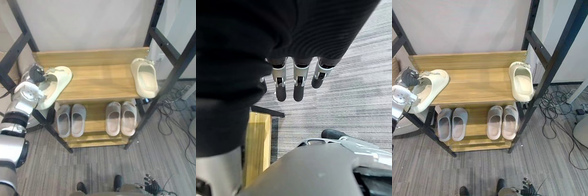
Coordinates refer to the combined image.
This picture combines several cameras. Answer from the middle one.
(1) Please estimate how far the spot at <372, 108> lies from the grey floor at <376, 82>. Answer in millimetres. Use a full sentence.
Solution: The 3D distance between the spot at <372, 108> and the grey floor at <376, 82> comes to 105 millimetres.
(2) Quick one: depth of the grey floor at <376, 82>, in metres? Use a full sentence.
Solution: The grey floor at <376, 82> sits 0.500 metres from the camera.
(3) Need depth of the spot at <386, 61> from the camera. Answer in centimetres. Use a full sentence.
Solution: The spot at <386, 61> appears at a camera distance of 49.9 centimetres.
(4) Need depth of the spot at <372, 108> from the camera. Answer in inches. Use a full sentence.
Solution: The spot at <372, 108> appears at a camera distance of 19.2 inches.
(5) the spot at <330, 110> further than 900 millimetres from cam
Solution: Nope
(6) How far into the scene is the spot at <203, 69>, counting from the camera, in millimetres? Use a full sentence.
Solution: From the viewpoint of this photo, the spot at <203, 69> is 37 millimetres away.
